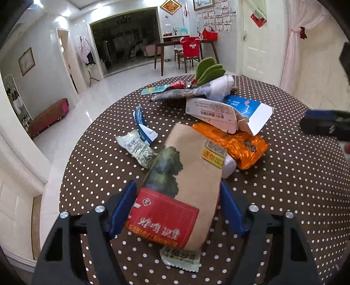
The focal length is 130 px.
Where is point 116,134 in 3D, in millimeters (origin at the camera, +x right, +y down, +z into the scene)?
(-97, -20, 204)

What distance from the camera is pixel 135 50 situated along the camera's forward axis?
3.974m

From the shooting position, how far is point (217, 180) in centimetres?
10.7

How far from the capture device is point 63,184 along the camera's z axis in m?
0.145

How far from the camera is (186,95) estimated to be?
0.668 feet

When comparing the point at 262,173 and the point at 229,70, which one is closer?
the point at 262,173

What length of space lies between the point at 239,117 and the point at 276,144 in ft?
0.237

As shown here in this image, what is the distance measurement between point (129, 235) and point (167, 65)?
381.2 centimetres

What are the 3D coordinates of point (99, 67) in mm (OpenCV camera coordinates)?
(-2318, -2402, 3067)

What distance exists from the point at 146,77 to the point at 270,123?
295.0cm

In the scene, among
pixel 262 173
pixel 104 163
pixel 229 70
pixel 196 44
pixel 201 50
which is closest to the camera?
pixel 262 173

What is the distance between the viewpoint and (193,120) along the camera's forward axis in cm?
20.6

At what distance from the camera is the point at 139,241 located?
99 millimetres

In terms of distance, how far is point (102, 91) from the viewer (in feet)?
8.219

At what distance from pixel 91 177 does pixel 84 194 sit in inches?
1.04

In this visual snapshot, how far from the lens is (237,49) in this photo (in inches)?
76.29

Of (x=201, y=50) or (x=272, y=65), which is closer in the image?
(x=272, y=65)
